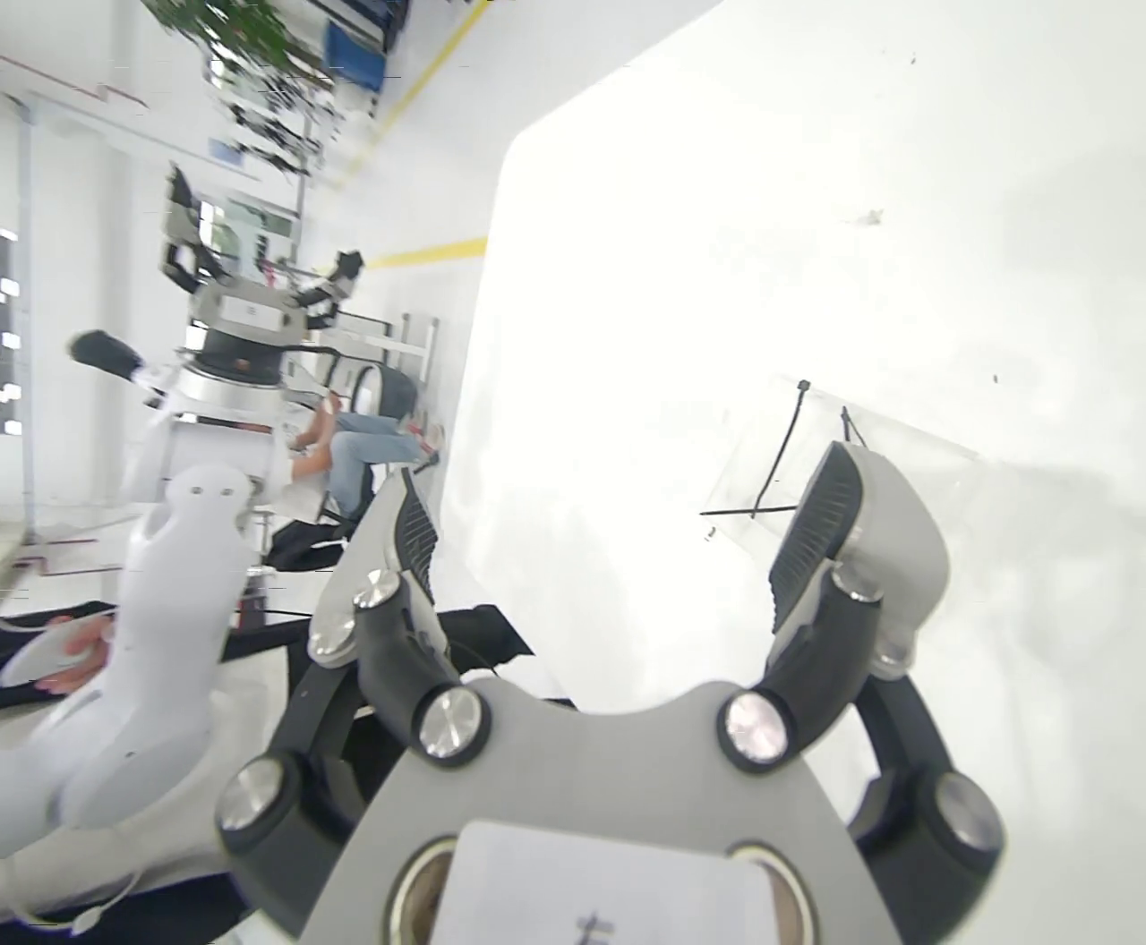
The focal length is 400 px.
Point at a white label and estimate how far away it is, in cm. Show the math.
Location: (519, 884)
Endpoints: (447, 883), (769, 883)
Size in the image = 769 − 447 = 322 px
Real size ≈ 3.5 cm
Depth = focal length × real size ÷ size in the image = 400 × 3.5 ÷ 322 = 4.3 cm
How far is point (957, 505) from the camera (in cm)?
17.9
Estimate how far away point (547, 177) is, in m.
0.47
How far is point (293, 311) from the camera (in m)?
0.36
